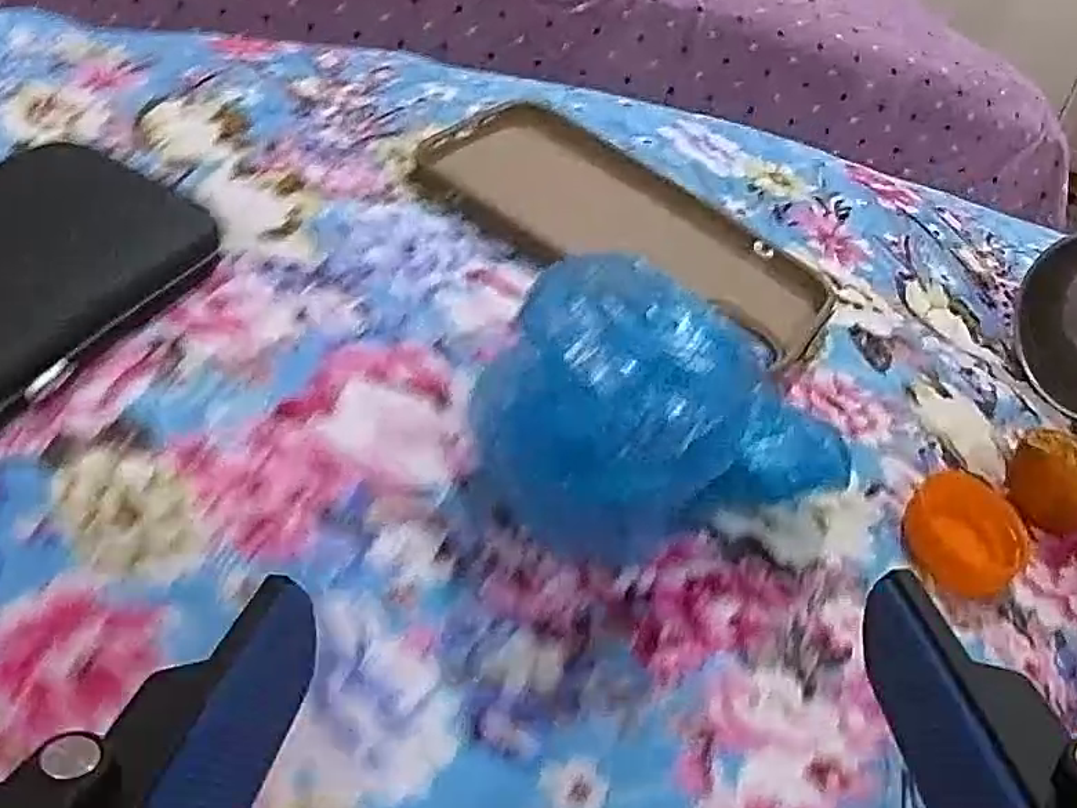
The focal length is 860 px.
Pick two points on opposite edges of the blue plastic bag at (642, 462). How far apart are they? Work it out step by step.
Real span ≈ 6.4 cm
Edge pixels: (581, 561), (733, 317)
Apparent span = √((733 − 581)² + (561 − 317)²) = 287 px
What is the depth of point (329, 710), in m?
0.146
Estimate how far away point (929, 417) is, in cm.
27.9
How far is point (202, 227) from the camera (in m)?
0.224
